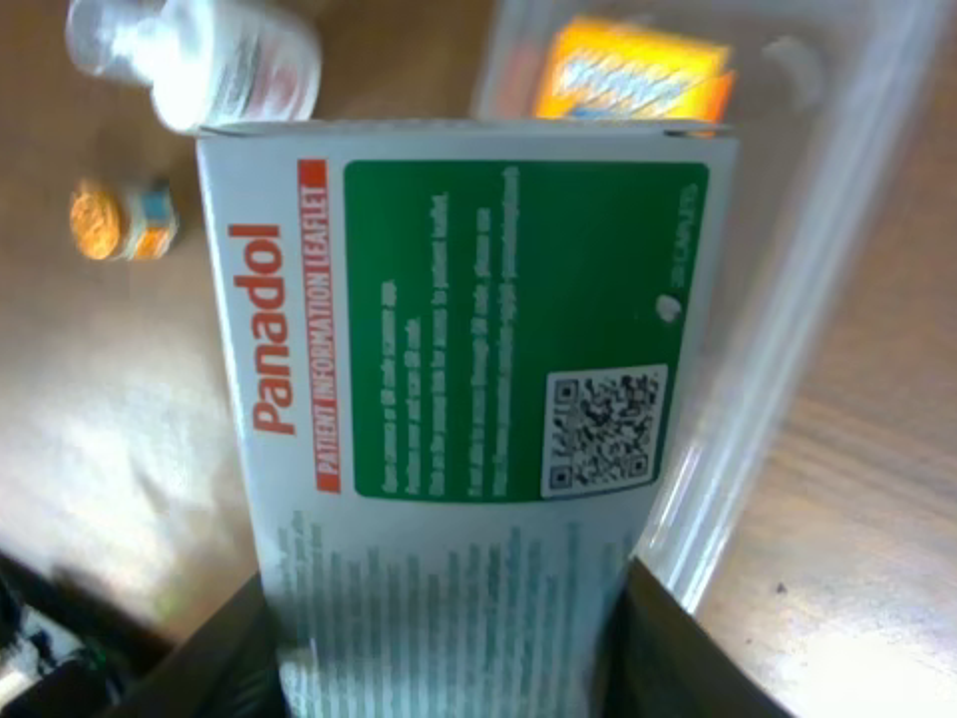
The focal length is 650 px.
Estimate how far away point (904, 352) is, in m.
0.287
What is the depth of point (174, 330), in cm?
43.9
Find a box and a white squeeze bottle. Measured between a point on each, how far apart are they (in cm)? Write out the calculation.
Box: pixel (467, 262), depth ≈ 5.9 cm
White squeeze bottle: pixel (222, 52), depth ≈ 29.9 cm
Gap across the image ≈ 16.3 cm
Depth gap = 29.9 − 5.9 = 24.0 cm
Total distance = √(gap across the image² + depth gap²) = √(16.3² + 24.0²) = 29.0 cm
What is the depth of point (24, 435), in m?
0.515
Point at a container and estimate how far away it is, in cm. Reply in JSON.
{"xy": [834, 56], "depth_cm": 27.9}
